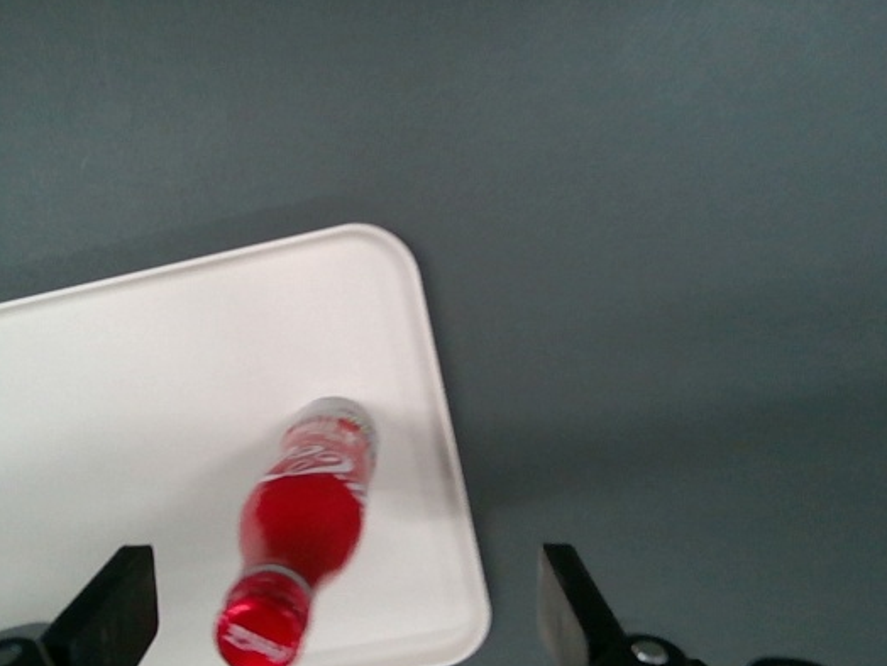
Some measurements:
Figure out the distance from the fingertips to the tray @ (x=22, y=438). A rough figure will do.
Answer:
around 12 inches
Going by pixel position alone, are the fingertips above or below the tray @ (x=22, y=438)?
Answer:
below
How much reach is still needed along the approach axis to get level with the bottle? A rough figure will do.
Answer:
around 3 inches
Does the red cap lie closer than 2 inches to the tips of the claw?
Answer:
no
